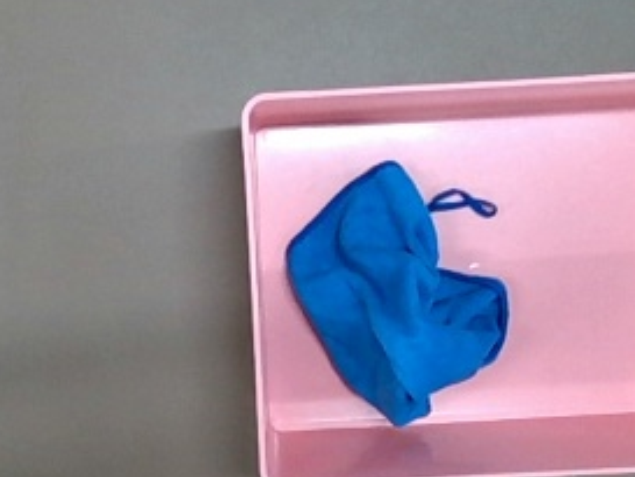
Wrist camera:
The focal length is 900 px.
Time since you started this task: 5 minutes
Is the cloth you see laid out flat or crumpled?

Crumpled

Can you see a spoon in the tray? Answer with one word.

No

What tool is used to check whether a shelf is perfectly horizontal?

A spirit level

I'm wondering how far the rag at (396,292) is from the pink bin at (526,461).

The distance is about 14 cm.

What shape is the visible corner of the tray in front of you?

The visible corner of the tray is slightly rounded.

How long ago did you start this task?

I started this task 5 minutes ago.

